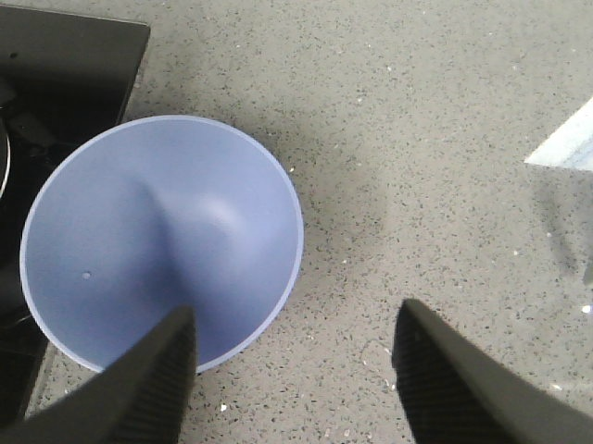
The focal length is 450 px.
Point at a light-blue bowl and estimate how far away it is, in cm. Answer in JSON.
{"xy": [139, 251], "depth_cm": 30.5}
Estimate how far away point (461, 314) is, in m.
0.307
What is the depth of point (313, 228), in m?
0.326
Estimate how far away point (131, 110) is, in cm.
35.8
